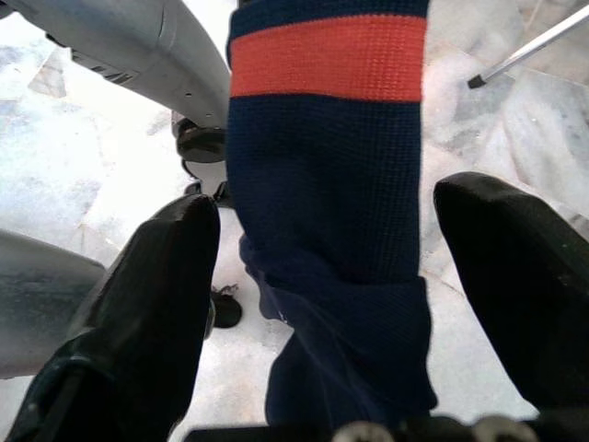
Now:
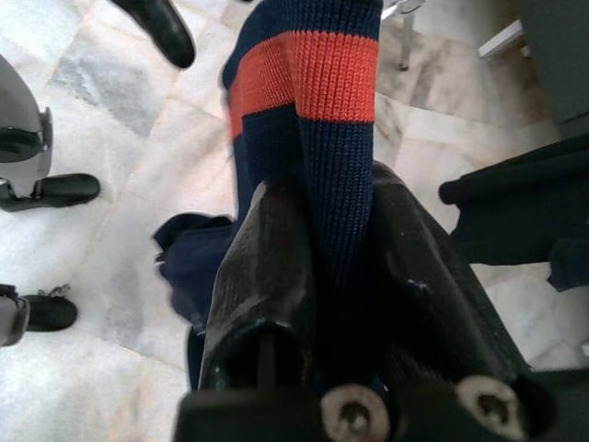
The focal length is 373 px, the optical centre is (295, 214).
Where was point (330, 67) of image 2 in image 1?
moved
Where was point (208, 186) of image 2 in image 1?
hidden
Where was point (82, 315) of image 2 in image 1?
[245, 319]
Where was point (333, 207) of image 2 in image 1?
moved
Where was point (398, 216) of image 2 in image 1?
on the gripper
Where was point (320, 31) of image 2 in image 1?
moved
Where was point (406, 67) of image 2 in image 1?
out of view
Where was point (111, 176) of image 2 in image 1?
hidden
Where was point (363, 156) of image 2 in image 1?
on the gripper
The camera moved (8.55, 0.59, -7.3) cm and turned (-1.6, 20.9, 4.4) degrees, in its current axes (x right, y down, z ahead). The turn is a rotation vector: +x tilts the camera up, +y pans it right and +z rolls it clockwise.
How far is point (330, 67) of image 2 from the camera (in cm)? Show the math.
Same point in image 1: it moved, so can't triangulate
Estimated depth ≈ 6.0 cm
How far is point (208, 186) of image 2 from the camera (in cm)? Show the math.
Same point in image 1: hidden, so can't triangulate
Estimated depth ≈ 92.2 cm
